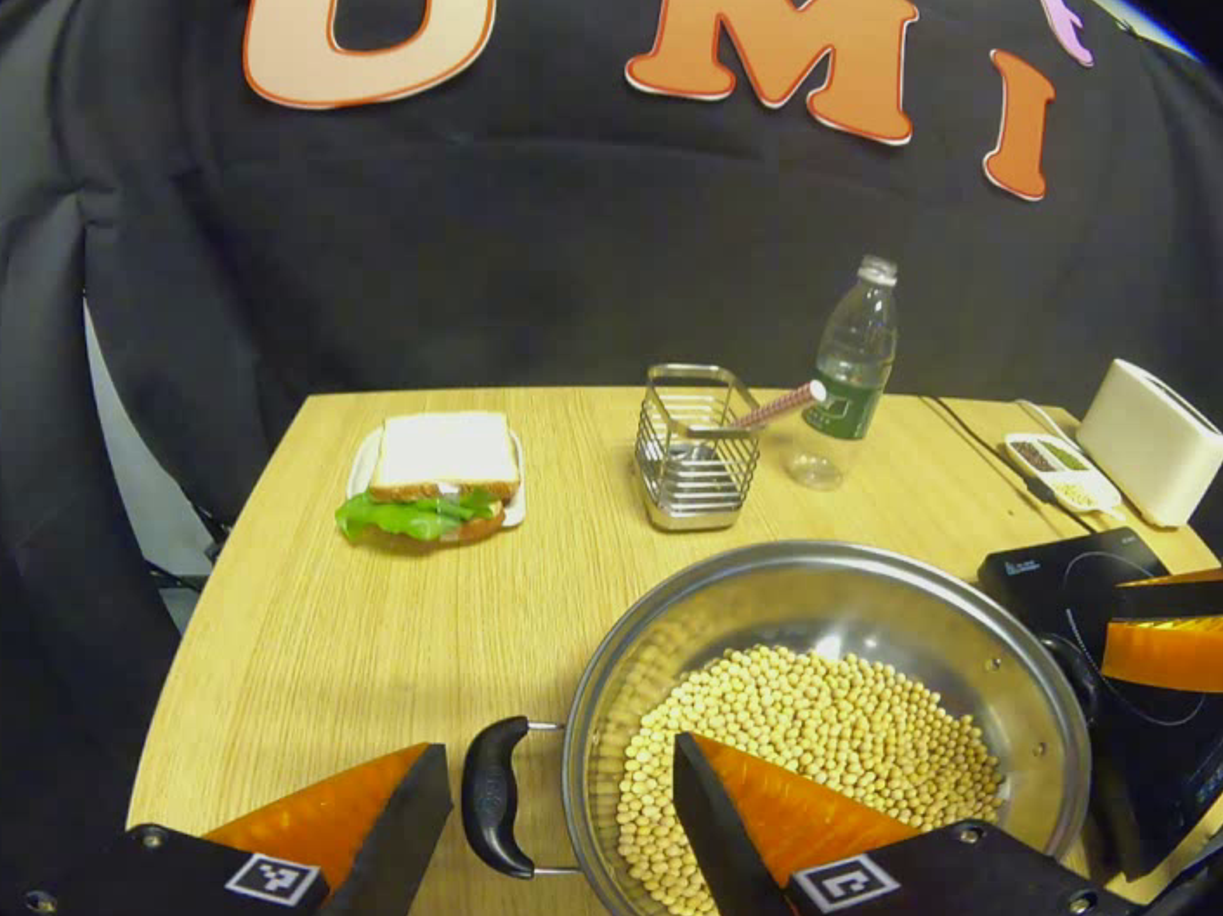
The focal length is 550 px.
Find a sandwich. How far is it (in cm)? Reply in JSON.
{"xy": [444, 472], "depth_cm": 38.5}
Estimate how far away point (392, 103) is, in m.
0.416
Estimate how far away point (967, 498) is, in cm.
44.7
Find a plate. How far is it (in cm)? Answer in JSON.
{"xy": [514, 516], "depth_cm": 41.2}
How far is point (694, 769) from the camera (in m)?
0.119
